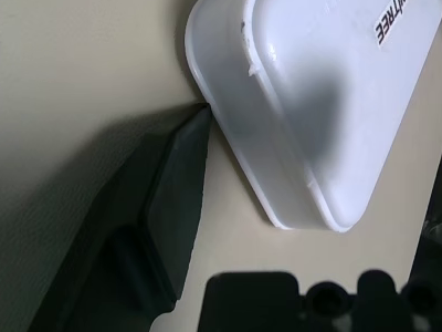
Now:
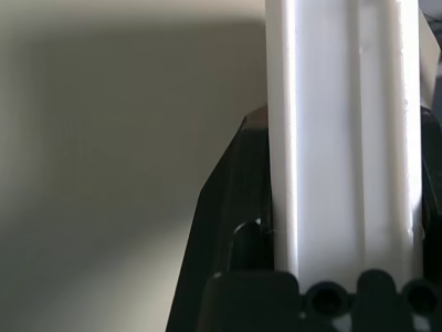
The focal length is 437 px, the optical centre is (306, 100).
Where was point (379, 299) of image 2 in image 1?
on the gripper
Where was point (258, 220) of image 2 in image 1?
on the gripper
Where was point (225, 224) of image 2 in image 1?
on the gripper
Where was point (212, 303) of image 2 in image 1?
on the gripper
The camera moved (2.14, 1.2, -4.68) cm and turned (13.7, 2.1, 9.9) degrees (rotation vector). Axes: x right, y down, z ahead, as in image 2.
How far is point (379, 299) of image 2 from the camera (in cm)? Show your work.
Same point in image 1: it moves with the camera, so can't triangulate
Depth by eye ≈ 6.1 cm
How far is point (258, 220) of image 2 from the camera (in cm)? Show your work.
Same point in image 1: it moves with the camera, so can't triangulate
Depth by eye ≈ 7.8 cm
